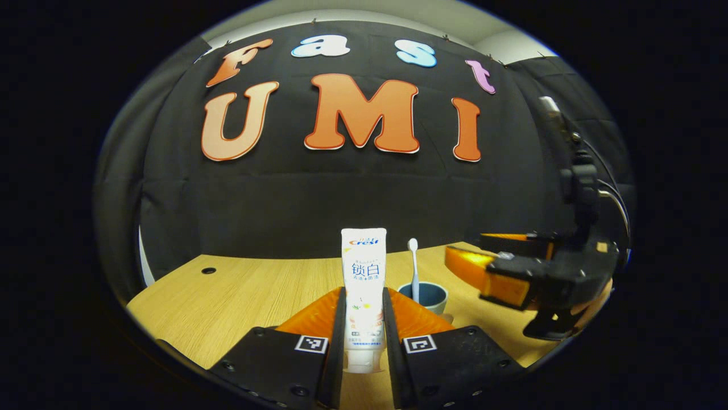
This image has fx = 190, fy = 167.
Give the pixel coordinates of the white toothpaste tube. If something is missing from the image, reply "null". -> column 364, row 285
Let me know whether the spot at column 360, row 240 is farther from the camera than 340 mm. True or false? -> False.
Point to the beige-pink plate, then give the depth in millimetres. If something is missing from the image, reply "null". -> null
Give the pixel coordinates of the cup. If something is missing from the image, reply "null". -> column 425, row 296
